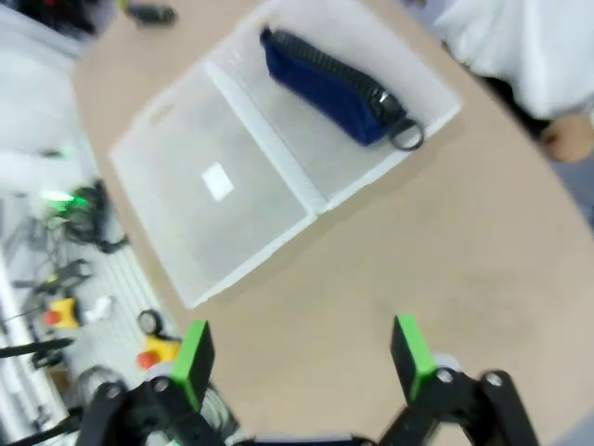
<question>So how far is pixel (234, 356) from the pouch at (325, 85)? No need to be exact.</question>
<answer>40 centimeters</answer>
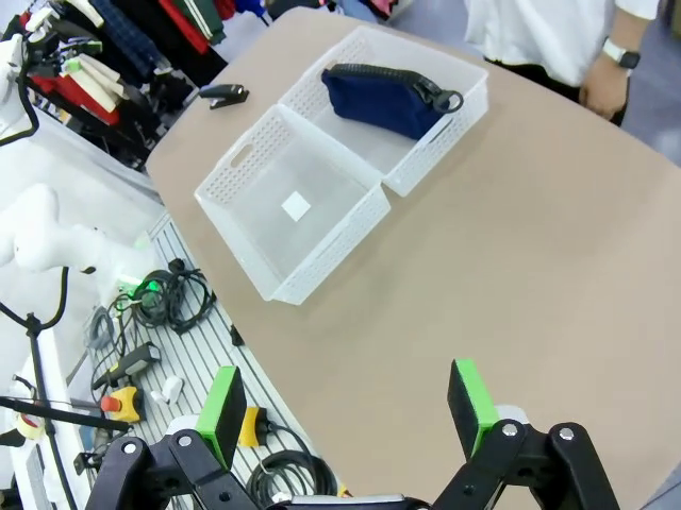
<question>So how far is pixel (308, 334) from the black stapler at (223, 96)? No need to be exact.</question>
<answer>59 centimeters</answer>
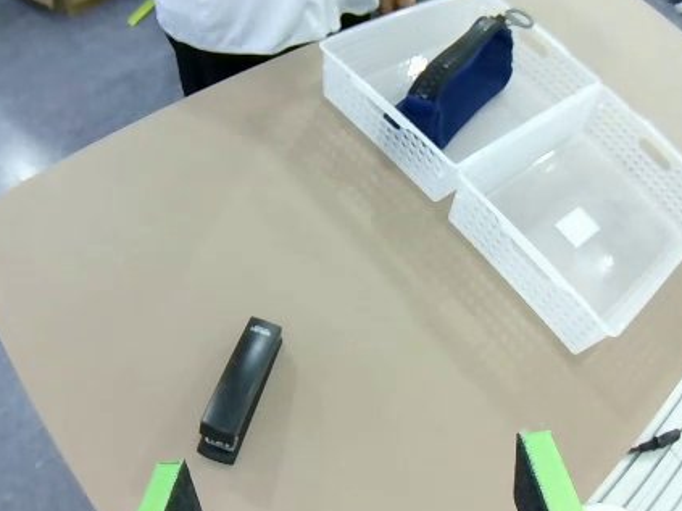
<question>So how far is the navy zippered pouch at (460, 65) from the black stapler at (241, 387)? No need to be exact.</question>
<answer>40 centimeters</answer>
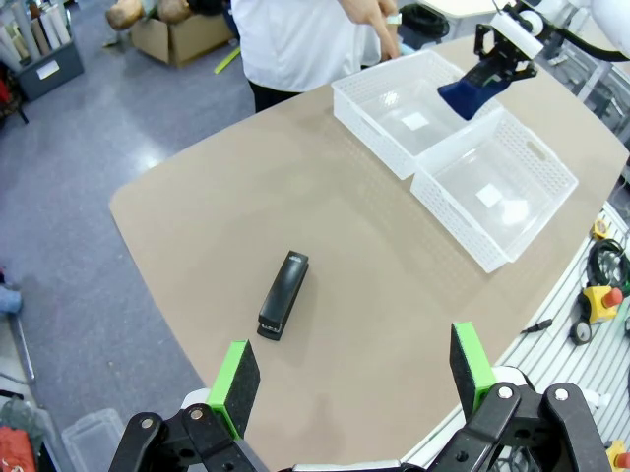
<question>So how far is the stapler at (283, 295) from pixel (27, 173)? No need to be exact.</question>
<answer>215 centimeters</answer>
